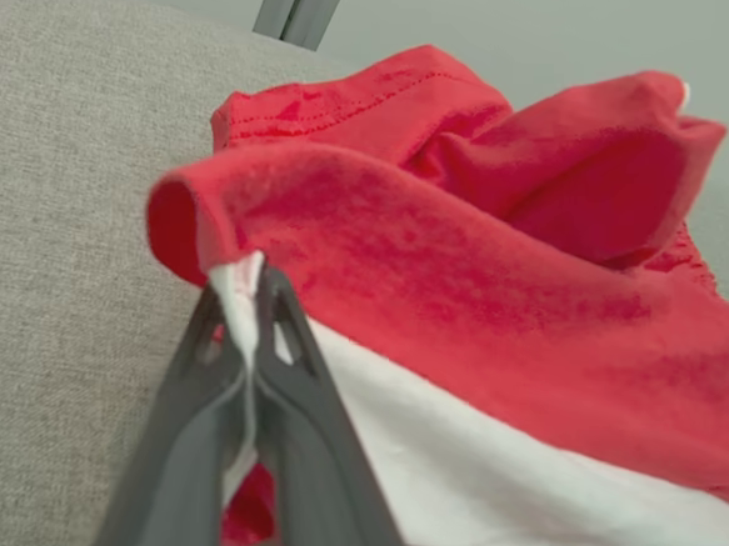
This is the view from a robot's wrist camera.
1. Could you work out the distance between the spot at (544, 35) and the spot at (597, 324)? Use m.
Approximately 0.628 m.
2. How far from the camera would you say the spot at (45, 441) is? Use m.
Approximately 0.128 m.
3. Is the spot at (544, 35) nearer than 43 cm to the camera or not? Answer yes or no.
No.
